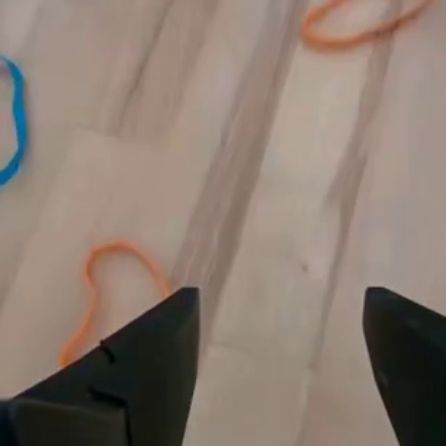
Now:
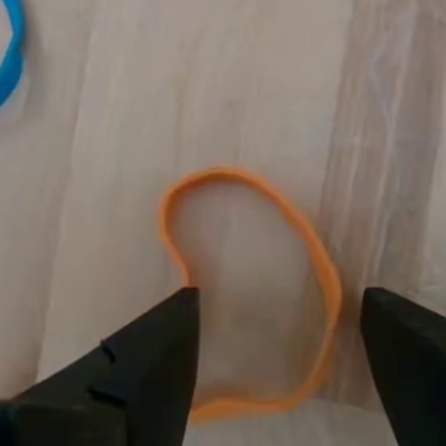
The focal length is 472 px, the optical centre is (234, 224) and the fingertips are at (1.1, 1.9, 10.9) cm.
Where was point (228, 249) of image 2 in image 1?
[119, 291]
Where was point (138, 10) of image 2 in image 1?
[97, 151]
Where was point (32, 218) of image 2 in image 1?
[4, 255]
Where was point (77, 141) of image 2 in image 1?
[43, 214]
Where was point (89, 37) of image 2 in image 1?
[63, 157]
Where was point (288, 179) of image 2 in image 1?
[158, 255]
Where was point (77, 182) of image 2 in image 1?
[38, 238]
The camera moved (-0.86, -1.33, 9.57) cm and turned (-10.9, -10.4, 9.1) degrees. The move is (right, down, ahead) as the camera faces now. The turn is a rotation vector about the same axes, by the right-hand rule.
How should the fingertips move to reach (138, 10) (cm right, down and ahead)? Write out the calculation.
Same point in image 1: (97, 151)
Lens distortion: small
With the camera's turn undone = (97, 151) rotated by (10.9, 10.4, -9.1) degrees = (165, 76)
Parallax in y = 76 − 10 = 66 px
Pixels from centre = 76 − 224 = -148 px
Depth = (focal length × move down − pixels from centre × move ahead) / parallax = (472 × (-1.33) − (-148) × 9.57) / 66 = (-627.76 − (-1416.36)) / 66 = 788.6 / 66 = 11.9 cm
Right of the camera = (x − centre x) × depth / focal length = (138 − 234) × 11.9 / 472 = -2.4 cm
Down from the camera = (y − centre y) × depth / focal length = (10 − 224) × 11.9 / 472 = -5.4 cm
From the fingertips = (right, down, depth) − fingertips = (-2.4, -5.4, 11.9) − (1.1, 1.9, 10.9) = (-3.5, -7.3, 1.0) cm
Would closing now pinch that exact spot? no
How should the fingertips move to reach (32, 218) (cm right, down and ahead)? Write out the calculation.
Same point in image 1: (4, 255)
Lens distortion: small
With the camera's turn undone = (4, 255) rotated by (10.9, 10.4, -9.1) degrees = (103, 193)
Parallax in x = 103 − 32 = 71 px
Pixels from centre = 103 − 234 = -131 px
Depth = (focal length × move right − pixels from centre × move ahead) / parallax = (472 × (-0.86) − (-131) × 9.57) / 71 = (-405.92 − (-1253.67)) / 71 = 847.75 / 71 = 11.9 cm
Right of the camera = (x − centre x) × depth / focal length = (32 − 234) × 11.9 / 472 = -5.1 cm
Down from the camera = (y − centre y) × depth / focal length = (218 − 224) × 11.9 / 472 = -0.2 cm
From the fingertips = (right, down, depth) − fingertips = (-5.1, -0.2, 11.9) − (1.1, 1.9, 10.9) = (-6.2, -2.1, 1.0) cm
Would closing now pinch that exact spot? no
